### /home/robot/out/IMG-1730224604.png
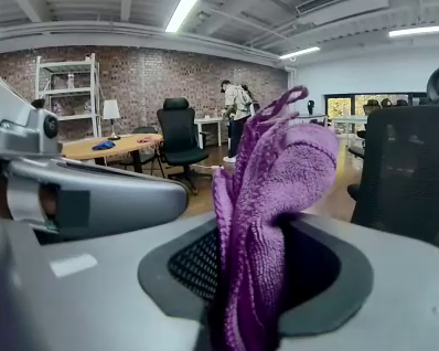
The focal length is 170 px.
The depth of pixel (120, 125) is 313 centimetres.
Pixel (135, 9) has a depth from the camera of 199 centimetres.
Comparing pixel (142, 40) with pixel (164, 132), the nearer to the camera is pixel (164, 132).
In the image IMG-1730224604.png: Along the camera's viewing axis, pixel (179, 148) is 227 centimetres out.
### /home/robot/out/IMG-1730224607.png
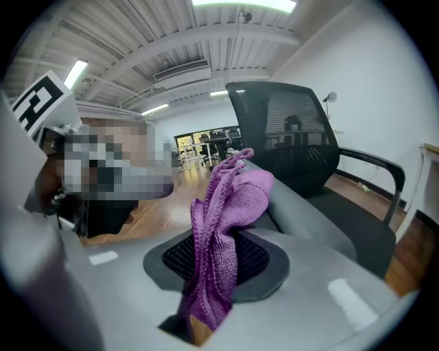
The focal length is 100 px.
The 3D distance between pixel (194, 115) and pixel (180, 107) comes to 74 centimetres.
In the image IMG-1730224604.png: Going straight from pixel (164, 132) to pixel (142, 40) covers 236 centimetres.
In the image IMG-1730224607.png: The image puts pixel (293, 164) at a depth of 34 centimetres.
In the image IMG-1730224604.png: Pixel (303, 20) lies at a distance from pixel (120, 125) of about 407 centimetres.
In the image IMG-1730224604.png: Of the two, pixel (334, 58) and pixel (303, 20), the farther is pixel (334, 58).
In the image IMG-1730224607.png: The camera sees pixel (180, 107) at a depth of 399 centimetres.
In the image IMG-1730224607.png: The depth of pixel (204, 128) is 474 centimetres.
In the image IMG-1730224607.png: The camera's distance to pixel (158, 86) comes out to 218 centimetres.
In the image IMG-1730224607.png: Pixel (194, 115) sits 447 centimetres from the camera.
